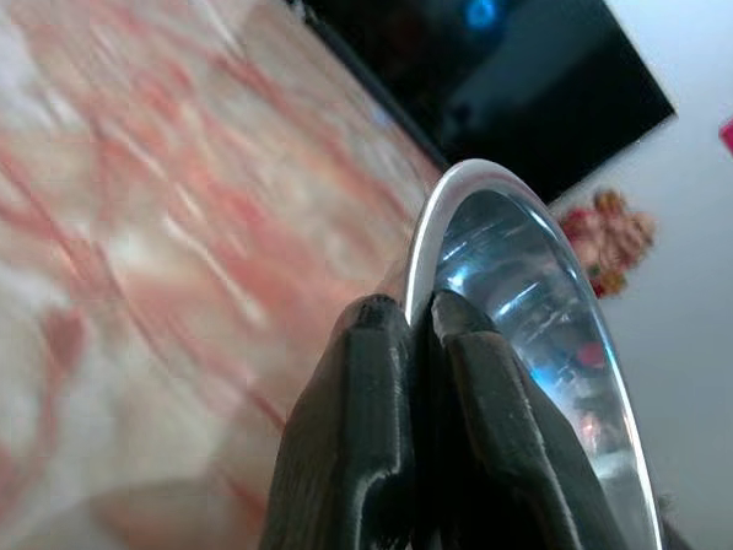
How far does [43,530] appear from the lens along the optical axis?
13.4cm

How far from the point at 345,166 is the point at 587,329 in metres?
0.36

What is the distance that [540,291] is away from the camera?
7.57 inches

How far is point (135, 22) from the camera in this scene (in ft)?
1.21

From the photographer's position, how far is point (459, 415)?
64 mm

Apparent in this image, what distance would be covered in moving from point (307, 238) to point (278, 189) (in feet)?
0.15

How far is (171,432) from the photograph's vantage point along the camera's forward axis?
18.0cm

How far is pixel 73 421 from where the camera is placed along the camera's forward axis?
158 millimetres

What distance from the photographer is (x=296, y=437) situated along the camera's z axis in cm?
6.6

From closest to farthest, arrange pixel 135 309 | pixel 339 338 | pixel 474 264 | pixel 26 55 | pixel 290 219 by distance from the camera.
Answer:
pixel 339 338 < pixel 474 264 < pixel 135 309 < pixel 26 55 < pixel 290 219

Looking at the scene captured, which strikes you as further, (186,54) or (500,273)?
(186,54)

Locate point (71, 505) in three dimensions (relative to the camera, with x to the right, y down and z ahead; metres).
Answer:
(-0.085, 0.066, 0.143)

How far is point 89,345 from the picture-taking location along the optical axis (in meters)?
0.18

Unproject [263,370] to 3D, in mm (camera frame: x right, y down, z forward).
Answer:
(-49, 46, 238)

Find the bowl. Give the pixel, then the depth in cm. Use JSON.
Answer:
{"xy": [550, 317], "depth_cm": 19.7}

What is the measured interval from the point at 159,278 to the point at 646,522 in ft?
0.72

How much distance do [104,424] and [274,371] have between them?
8.8 cm

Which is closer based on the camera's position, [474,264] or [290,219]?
[474,264]
